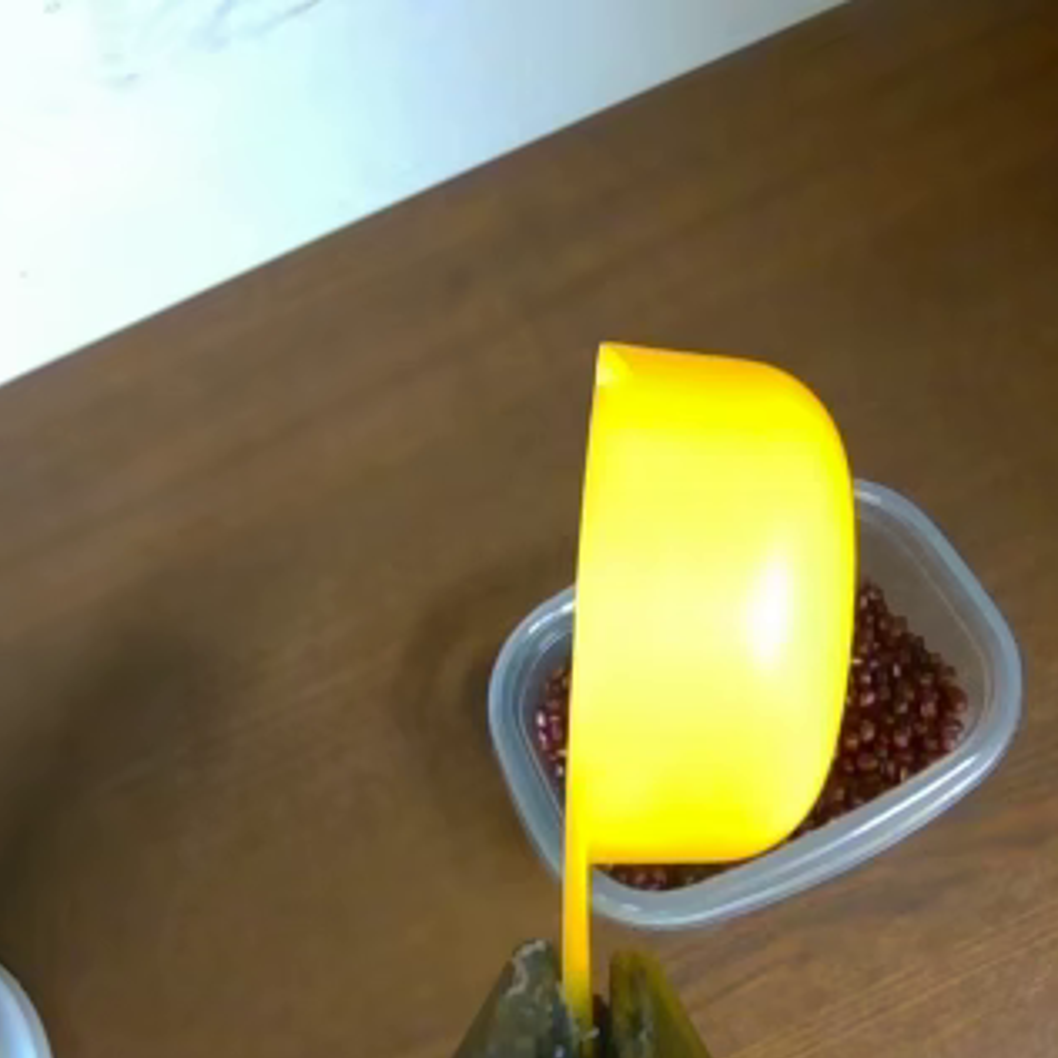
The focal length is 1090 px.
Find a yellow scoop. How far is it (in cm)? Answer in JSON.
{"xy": [714, 547], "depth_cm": 9.9}
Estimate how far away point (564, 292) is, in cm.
52.6
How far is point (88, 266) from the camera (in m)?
0.522
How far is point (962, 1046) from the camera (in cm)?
35.5
